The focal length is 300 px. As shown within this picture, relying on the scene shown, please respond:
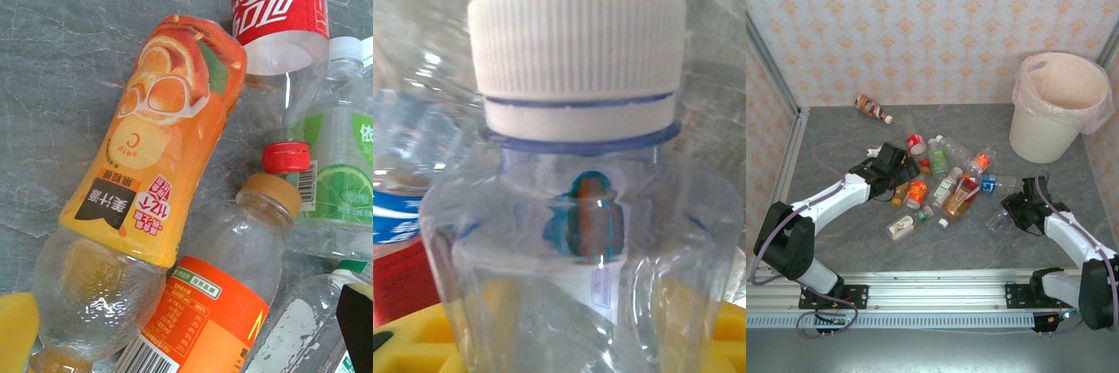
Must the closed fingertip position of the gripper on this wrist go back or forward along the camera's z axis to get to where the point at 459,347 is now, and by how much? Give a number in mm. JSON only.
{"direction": "back", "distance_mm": 32}

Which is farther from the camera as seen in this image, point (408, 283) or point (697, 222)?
point (408, 283)

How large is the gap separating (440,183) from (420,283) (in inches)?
2.24

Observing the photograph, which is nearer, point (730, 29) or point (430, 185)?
point (730, 29)

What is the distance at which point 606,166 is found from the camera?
0.107m

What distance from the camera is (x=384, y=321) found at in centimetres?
15.8

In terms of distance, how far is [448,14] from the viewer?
0.492 feet

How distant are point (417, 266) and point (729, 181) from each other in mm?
160

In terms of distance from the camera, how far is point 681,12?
0.299 ft

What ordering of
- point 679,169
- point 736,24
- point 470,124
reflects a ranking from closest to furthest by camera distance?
1. point 736,24
2. point 679,169
3. point 470,124

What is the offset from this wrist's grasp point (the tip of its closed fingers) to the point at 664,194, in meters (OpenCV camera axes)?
(0.029, -0.031, 0.012)

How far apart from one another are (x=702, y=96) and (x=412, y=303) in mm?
172

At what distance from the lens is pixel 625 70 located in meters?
0.094

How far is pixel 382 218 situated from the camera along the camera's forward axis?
14.6cm

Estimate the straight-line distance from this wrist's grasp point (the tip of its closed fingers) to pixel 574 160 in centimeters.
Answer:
4.6

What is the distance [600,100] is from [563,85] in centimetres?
1.3

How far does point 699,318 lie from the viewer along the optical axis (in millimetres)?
68

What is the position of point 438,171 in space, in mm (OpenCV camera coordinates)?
(-64, -8, 167)

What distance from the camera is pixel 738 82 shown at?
8.8 cm

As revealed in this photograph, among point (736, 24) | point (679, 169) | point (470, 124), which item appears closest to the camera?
point (736, 24)

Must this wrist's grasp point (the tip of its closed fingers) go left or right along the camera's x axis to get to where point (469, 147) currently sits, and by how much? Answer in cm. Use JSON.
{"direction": "left", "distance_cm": 5.6}

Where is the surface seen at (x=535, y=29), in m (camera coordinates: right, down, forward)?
(-0.007, -0.047, 0.092)

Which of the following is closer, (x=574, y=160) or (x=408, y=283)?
(x=574, y=160)

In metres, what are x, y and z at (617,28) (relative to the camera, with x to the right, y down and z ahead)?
(0.017, -0.048, 0.089)

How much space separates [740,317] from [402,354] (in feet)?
0.231

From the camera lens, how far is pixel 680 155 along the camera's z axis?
4.09 inches
